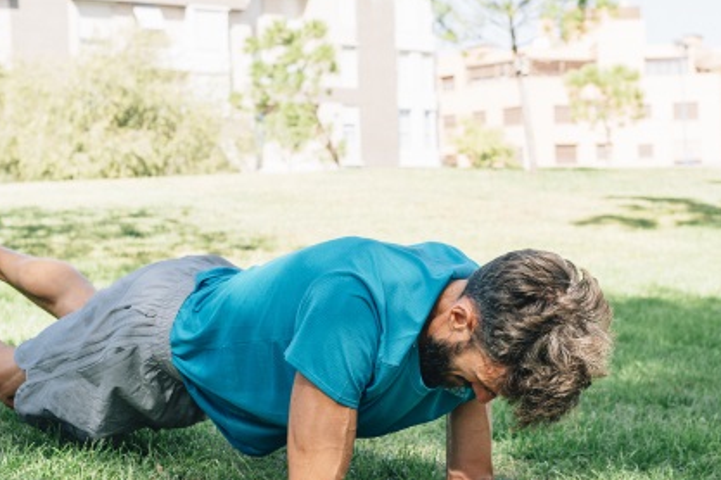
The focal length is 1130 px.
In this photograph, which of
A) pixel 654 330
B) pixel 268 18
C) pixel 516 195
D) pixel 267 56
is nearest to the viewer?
pixel 654 330

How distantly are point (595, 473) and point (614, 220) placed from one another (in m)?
11.2

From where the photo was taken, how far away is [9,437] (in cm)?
366

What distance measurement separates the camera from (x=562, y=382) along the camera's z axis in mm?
2624

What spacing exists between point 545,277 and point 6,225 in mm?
10106

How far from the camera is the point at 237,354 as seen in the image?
10.1ft

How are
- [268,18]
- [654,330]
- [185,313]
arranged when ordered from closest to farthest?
[185,313] → [654,330] → [268,18]

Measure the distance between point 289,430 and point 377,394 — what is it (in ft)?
0.79

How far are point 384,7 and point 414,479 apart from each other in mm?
52934

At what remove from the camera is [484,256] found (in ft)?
37.7

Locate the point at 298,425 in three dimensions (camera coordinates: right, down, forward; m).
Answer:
(-0.15, 0.45, 2.73)

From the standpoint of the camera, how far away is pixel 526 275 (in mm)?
2652

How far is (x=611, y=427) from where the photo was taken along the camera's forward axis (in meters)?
4.44

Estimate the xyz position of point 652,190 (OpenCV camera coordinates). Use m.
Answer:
(5.05, -0.85, 19.30)

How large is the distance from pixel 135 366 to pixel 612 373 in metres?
2.96

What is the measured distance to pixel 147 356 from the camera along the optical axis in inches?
130

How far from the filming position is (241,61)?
1995 inches

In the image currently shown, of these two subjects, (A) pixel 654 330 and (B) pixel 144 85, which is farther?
(B) pixel 144 85

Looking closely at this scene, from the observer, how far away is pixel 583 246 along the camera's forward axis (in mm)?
11960

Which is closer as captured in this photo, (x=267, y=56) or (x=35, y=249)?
(x=35, y=249)

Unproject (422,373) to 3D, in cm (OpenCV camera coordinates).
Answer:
(16, 34, 288)

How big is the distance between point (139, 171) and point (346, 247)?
945 inches

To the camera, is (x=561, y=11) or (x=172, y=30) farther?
(x=172, y=30)
